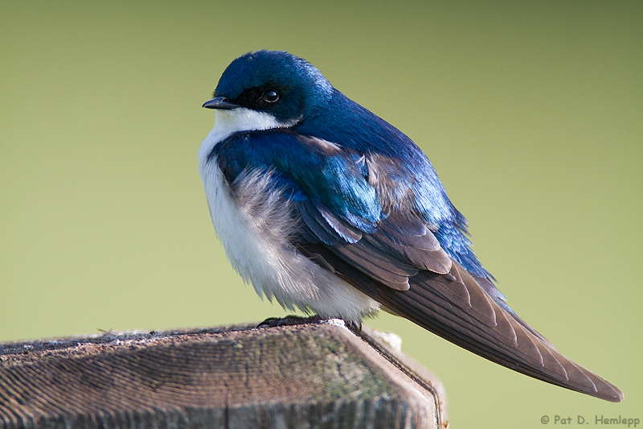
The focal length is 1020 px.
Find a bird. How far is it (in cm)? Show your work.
Pixel: (353, 217)
Edge pixels: (208, 101), (620, 401)
Span in the image = sqrt((620 - 208)**2 + (401 - 101)**2) = 510 px
Actual span ~ 12.5 cm
Depth = focal length * actual span / span in the image = 1020 * 12.5 / 510 = 25.0 cm
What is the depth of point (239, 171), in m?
0.256
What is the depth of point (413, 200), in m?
0.253
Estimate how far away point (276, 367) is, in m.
0.161
